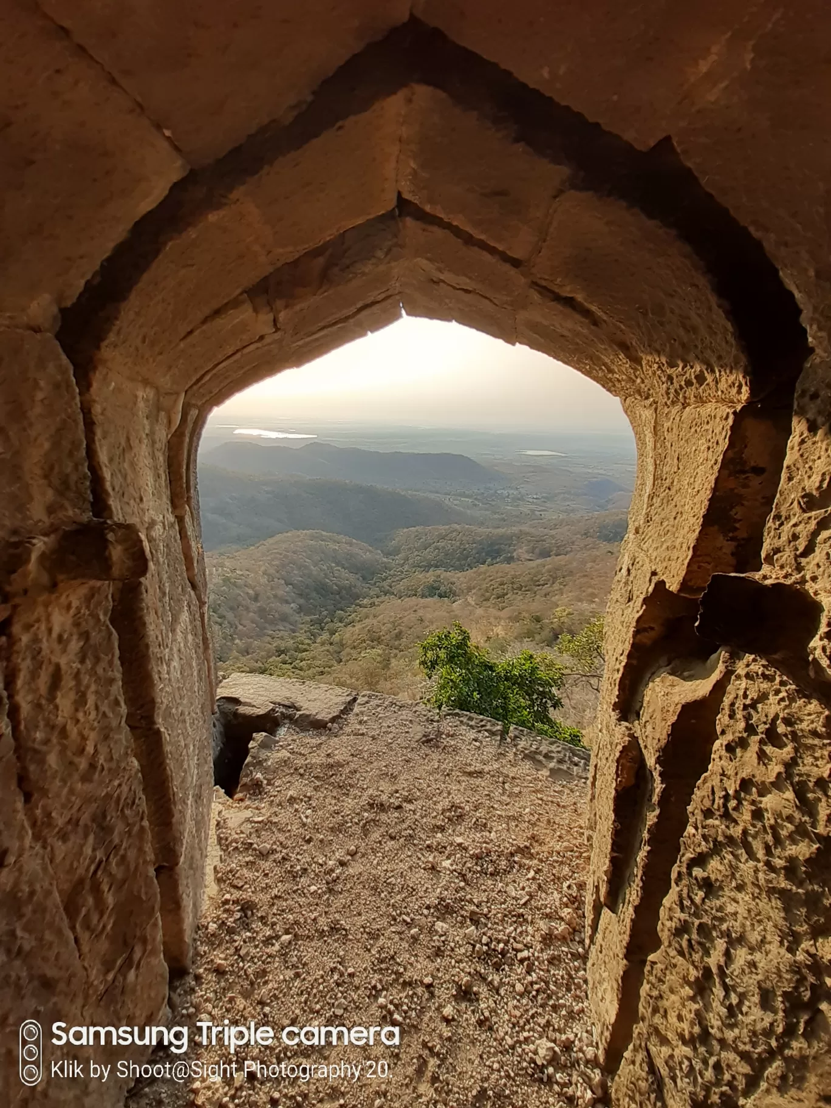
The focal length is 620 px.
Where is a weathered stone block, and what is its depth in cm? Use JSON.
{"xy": [474, 174], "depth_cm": 131.8}
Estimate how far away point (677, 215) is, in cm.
125.9
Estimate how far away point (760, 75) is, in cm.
107.2
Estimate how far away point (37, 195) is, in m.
1.19
